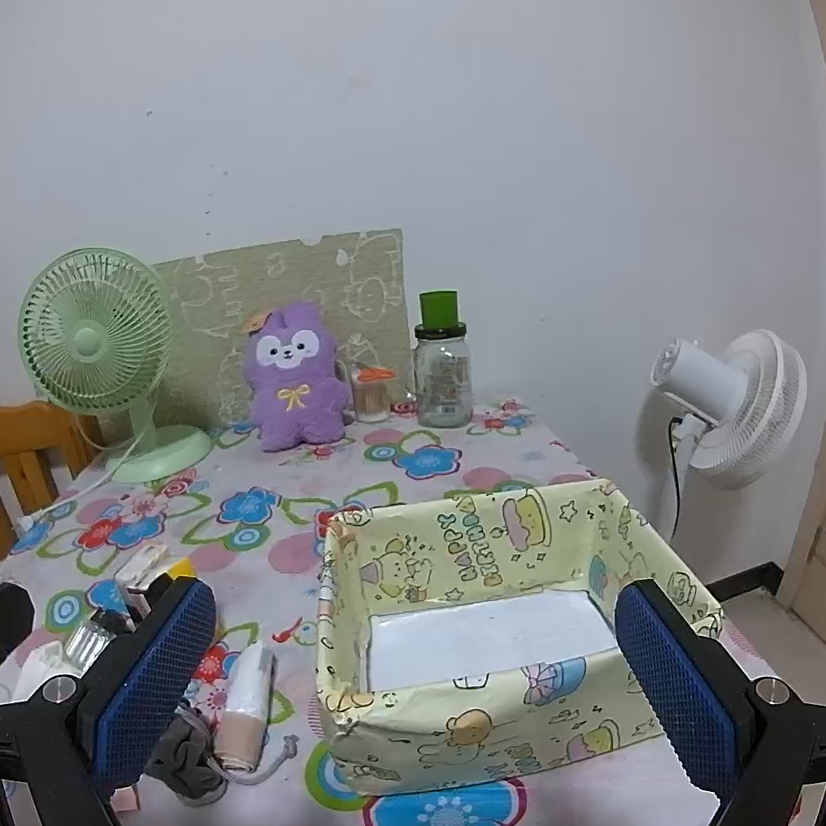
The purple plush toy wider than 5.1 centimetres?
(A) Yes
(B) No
A

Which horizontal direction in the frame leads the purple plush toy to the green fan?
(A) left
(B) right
A

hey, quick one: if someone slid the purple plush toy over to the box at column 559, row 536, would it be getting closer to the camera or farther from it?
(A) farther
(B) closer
B

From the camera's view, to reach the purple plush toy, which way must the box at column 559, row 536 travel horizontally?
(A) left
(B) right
A

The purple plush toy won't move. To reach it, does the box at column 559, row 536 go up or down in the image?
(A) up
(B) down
A

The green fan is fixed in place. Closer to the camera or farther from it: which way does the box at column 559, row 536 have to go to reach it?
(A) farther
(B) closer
A

